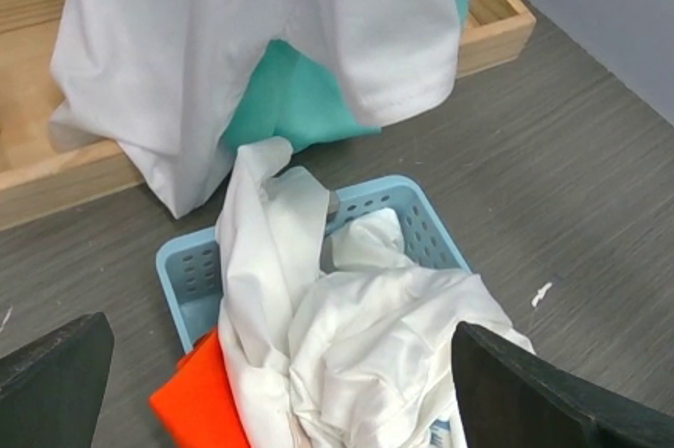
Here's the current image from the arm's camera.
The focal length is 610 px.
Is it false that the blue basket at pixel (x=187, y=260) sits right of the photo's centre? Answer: yes
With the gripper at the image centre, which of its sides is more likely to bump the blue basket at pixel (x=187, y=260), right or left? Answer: left
